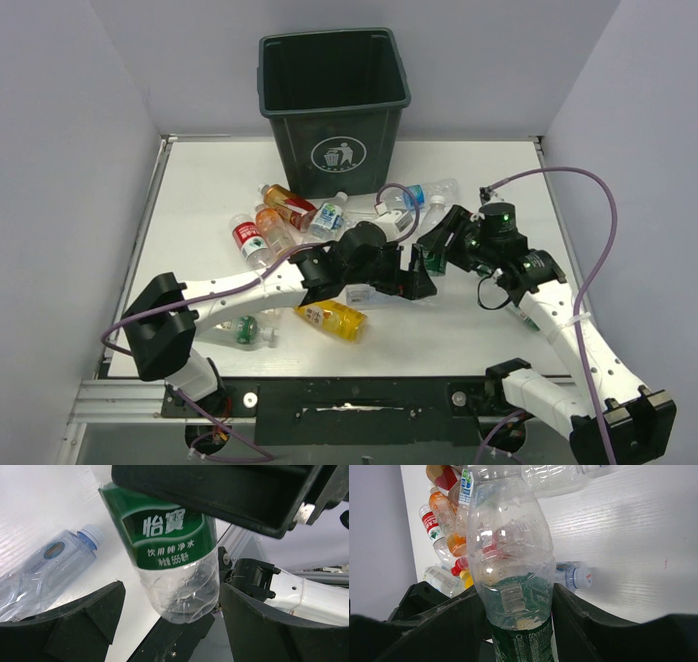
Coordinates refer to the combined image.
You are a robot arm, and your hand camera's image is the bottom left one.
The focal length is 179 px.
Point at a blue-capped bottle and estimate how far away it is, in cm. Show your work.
Location: (57, 559)
Edges: (33, 554), (62, 593)
Span in pixels = sqrt((62 - 33)^2 + (593 - 554)^2) = 49 px
True span: about 6.2 cm
Distance = focal length * true span / span in pixels = 179 * 6.2 / 49 = 22.6 cm
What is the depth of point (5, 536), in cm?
20.8
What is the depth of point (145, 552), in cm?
11.0
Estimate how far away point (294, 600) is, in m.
0.289
